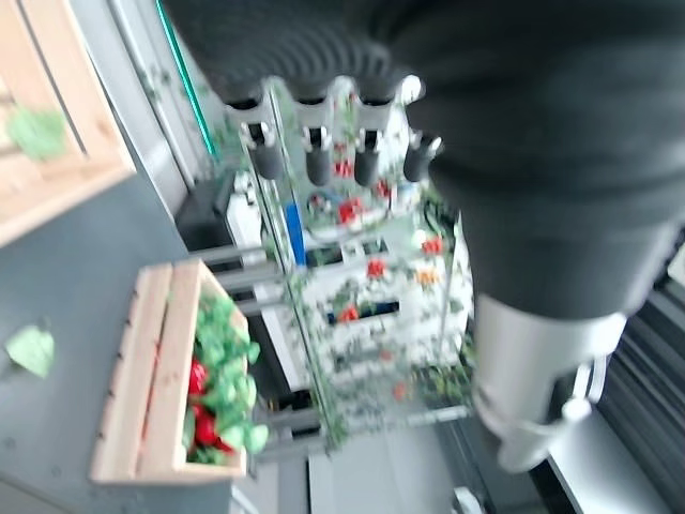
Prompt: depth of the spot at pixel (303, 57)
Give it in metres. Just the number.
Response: 0.073

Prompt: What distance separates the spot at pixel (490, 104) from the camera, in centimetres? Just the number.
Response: 5.2

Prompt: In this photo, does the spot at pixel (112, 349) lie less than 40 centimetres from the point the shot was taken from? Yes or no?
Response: No

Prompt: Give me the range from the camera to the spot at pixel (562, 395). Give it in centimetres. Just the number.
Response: 7.9

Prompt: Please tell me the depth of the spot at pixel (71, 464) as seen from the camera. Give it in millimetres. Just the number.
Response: 382

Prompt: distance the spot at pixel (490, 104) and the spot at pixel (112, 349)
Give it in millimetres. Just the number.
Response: 595

